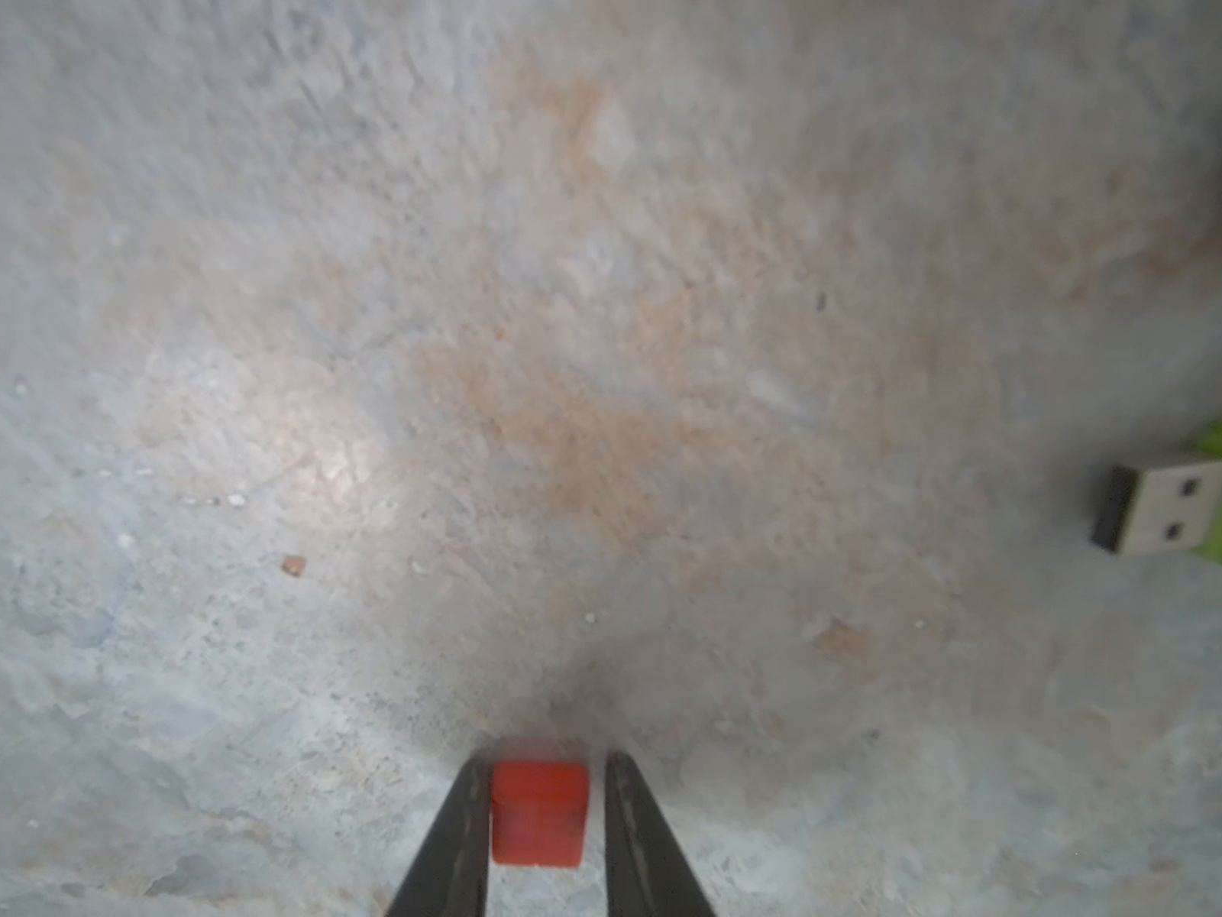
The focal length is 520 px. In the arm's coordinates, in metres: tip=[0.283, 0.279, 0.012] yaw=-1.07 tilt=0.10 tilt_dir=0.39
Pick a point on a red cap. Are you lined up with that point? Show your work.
Red cap: at (537, 811)
Going straight down, the gripper lands at: (549, 779)
Offset right in the picture ≈ -0.002 m
Offset up in the picture ≈ 0.000 m
Picture right, in the arm's axes = (cos(yaw), sin(yaw)) = (cos(-1.07), sin(-1.07)) = (0.480, -0.877)
Picture up, in the arm's axes = (-sin(yaw), cos(yaw)) = (0.877, 0.480)
Move = offset right × picture right + offset up × picture up = -0.002 × (0.480, -0.877) + 0.000 × (0.877, 0.480) = (-0.001, 0.002) m
Target = tip + move = (0.283, 0.279) + (-0.001, 0.002) = (0.282, 0.281) m
Distance to move = √((-0.001)² + 0.002²) = 0.002 m
Lined up (within 0.02 m)? 0.002 < 0.02, so yes
